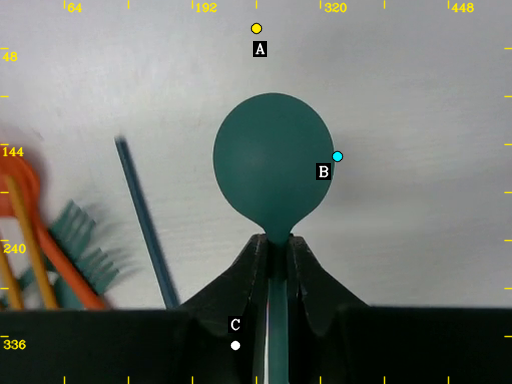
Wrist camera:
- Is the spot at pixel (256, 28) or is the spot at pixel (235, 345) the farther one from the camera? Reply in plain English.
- Comparing how far the spot at pixel (256, 28) and the spot at pixel (235, 345) are from the camera, the farther is the spot at pixel (256, 28).
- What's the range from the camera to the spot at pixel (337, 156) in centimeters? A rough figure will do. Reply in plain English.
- By my estimate, the spot at pixel (337, 156) is 20 cm from the camera.
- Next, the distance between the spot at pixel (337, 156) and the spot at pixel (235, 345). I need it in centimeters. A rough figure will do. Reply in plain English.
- The real-world distance between the spot at pixel (337, 156) and the spot at pixel (235, 345) is approximately 15 cm.
